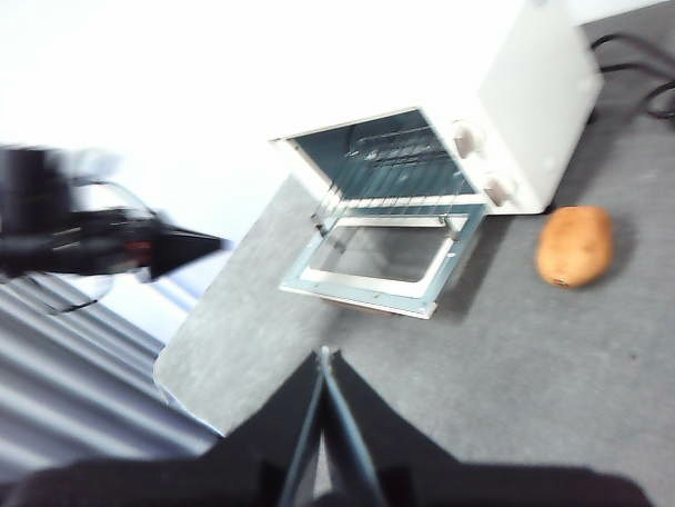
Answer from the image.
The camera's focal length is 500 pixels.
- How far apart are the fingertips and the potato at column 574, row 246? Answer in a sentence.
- The potato at column 574, row 246 lies roughly 40.0 centimeters from the fingertips.
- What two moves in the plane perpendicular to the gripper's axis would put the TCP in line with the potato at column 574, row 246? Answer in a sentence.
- It's 22.6 centimeters to the right and 7.8 centimeters down in the gripper's frame.
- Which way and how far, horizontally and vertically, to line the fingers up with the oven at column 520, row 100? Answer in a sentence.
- The gripper is lined up with the oven at column 520, row 100 once it moves 18.8 centimeters to the right and 4.4 centimeters up.
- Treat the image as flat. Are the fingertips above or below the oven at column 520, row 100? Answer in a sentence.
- The fingertips appear below the oven at column 520, row 100 in the image.
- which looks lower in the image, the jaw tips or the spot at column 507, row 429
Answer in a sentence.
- In the image, the spot at column 507, row 429 appears lower than the jaw tips.
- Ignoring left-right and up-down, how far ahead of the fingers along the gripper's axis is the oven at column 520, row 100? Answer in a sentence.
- Counting only the direction the gripper points, the oven at column 520, row 100 is ahead of the jaw tips by 40.1 centimeters.
